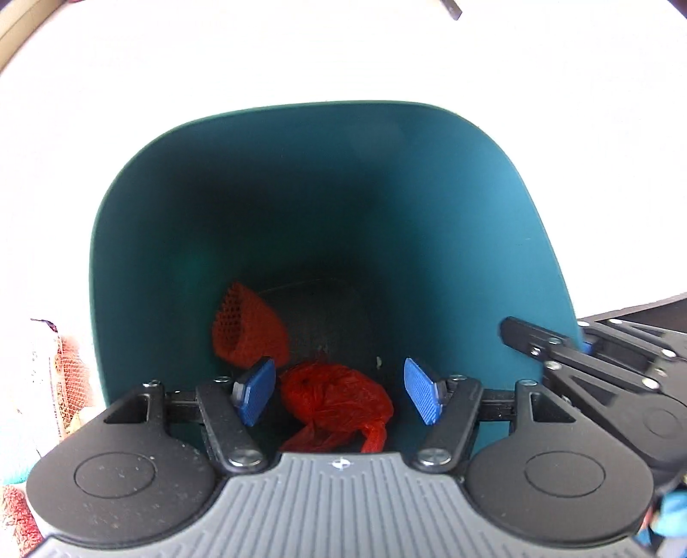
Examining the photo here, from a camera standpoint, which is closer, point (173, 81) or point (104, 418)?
point (104, 418)

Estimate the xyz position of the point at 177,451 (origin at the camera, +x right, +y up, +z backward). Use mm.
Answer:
(-37, -35, -60)

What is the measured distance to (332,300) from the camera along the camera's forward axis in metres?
0.399

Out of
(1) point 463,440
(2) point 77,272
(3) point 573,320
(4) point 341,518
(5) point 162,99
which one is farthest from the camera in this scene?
(5) point 162,99

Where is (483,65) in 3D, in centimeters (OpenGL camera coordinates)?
(31.3, 51.6, -53.5)

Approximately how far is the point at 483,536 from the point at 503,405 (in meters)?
0.063

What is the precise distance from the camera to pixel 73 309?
32.4 centimetres

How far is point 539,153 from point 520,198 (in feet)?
1.231

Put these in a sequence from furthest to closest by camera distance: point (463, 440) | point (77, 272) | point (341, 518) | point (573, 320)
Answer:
point (77, 272), point (573, 320), point (463, 440), point (341, 518)

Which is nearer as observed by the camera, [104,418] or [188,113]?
[104,418]

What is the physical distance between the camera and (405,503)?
0.050 metres

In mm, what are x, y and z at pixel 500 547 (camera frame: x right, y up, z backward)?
(26, -40, -36)

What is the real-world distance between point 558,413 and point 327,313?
0.329m

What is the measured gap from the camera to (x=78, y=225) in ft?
1.145

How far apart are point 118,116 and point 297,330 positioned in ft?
1.615

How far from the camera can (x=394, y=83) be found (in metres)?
0.573

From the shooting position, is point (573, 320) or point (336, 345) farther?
point (336, 345)

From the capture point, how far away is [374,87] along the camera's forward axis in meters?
0.556

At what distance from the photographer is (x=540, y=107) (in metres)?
0.418

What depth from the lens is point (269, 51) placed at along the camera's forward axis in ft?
1.708

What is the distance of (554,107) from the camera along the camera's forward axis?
389 millimetres

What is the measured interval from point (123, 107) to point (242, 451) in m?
0.626

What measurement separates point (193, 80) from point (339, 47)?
335mm
